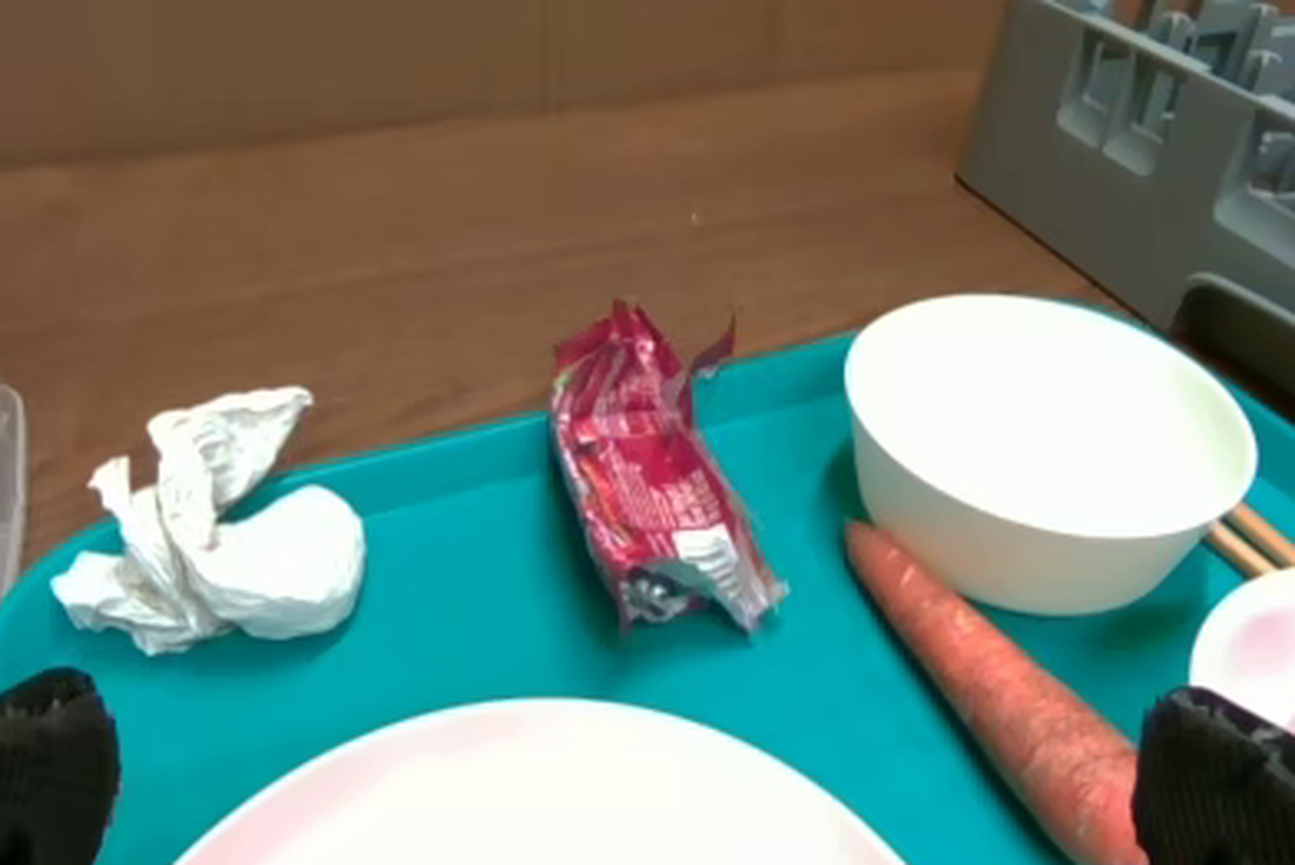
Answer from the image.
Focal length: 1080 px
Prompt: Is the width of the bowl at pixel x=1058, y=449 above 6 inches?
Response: no

